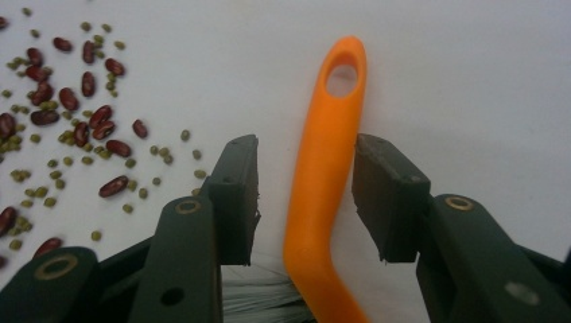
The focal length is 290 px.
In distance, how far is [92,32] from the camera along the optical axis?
188 millimetres

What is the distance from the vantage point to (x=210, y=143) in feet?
0.505

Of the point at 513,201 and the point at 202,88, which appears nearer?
the point at 513,201

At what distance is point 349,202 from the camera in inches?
5.37

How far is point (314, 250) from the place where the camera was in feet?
0.380

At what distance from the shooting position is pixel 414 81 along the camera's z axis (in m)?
0.150

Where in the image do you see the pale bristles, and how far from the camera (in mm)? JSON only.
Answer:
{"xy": [259, 294], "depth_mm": 130}

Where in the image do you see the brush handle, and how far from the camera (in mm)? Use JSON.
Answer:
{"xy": [323, 168], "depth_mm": 125}

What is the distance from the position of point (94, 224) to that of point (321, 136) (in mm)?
123

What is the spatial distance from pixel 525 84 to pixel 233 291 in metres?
0.171

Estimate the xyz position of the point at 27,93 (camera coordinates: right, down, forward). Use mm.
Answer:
(-158, -41, 178)

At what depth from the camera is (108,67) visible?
17.4cm

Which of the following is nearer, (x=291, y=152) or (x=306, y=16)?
(x=291, y=152)

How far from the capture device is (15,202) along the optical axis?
158 millimetres

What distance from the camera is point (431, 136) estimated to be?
141 mm

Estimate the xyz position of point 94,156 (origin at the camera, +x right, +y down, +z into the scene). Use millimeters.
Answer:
(-104, -2, 160)

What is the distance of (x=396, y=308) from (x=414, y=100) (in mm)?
98

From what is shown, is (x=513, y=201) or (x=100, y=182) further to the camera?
(x=100, y=182)

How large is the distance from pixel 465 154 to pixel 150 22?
0.642 ft
